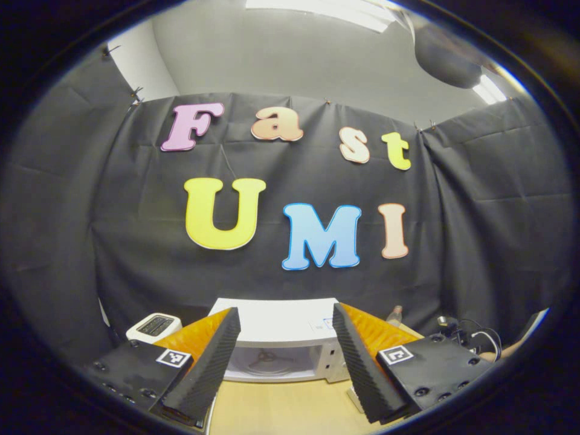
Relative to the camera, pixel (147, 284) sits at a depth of 62.3 cm.
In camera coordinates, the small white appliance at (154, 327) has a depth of 41.7 cm.
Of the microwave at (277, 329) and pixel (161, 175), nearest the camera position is the microwave at (277, 329).
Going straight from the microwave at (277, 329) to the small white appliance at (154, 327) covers 42.3 cm.
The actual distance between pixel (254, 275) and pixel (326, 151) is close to 74.5 cm.
